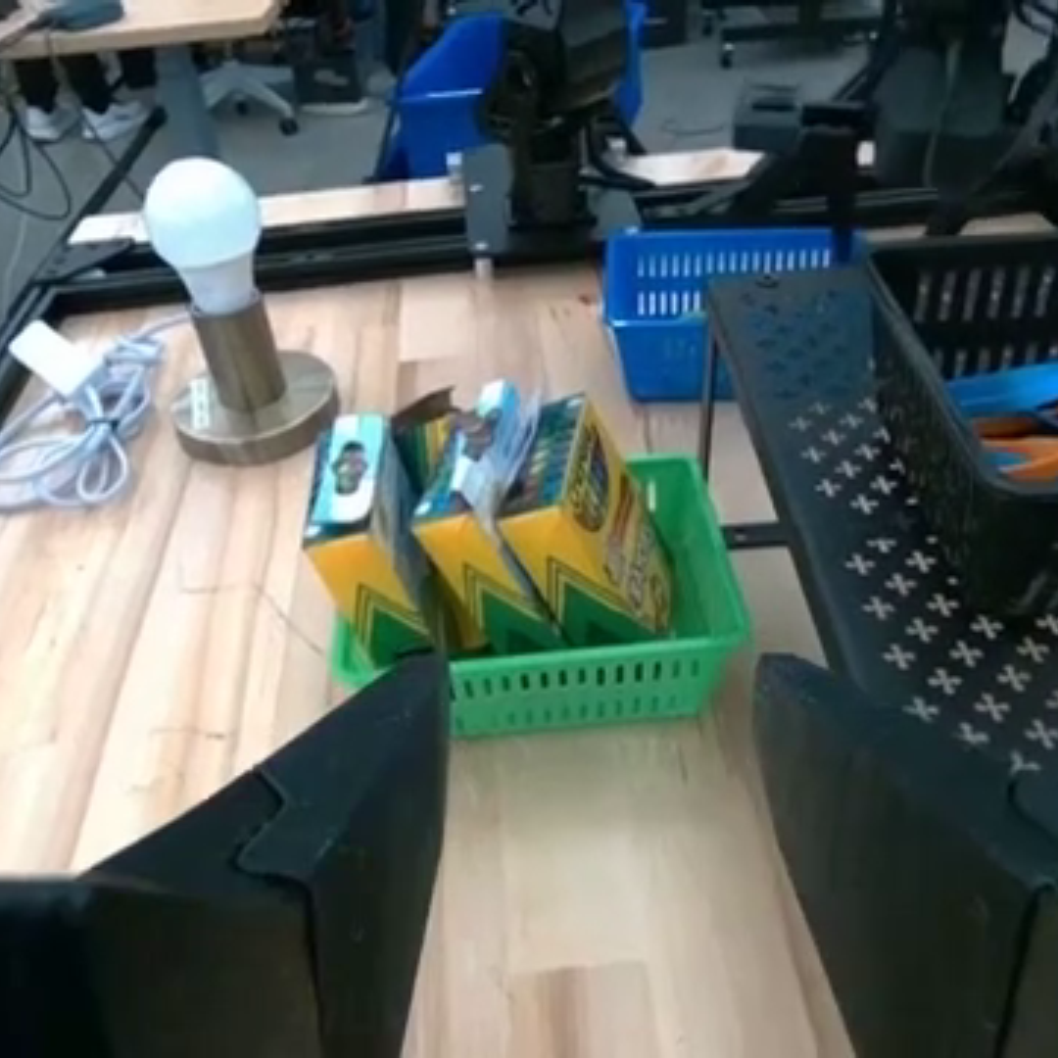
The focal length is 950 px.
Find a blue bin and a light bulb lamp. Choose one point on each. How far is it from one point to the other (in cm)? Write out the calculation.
Blue bin: pixel (662, 263), depth ~ 58.5 cm
Light bulb lamp: pixel (257, 409), depth ~ 54.8 cm
Offset across the image ~ 25.7 cm
Depth offset = 58.5 - 54.8 = 3.7 cm
Distance = sqrt(offset across the image**2 + depth offset**2) = sqrt(25.7**2 + 3.7**2) = 26.0 cm
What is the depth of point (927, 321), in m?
0.330
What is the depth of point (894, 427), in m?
0.286
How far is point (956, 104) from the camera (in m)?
0.416
